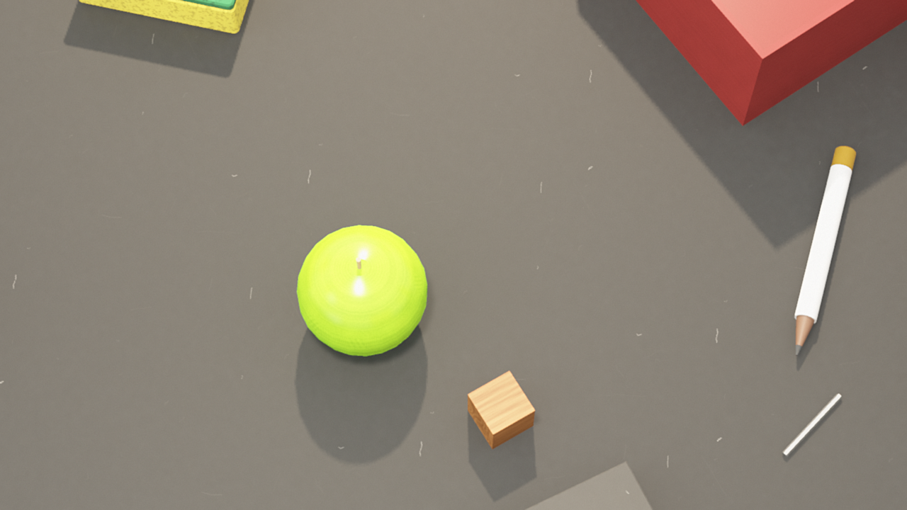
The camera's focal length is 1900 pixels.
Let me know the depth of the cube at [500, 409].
I'd say 100.5 cm.
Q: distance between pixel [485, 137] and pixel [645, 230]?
Somewhere around 10.8 cm.
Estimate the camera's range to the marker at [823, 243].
105.8 cm or so.
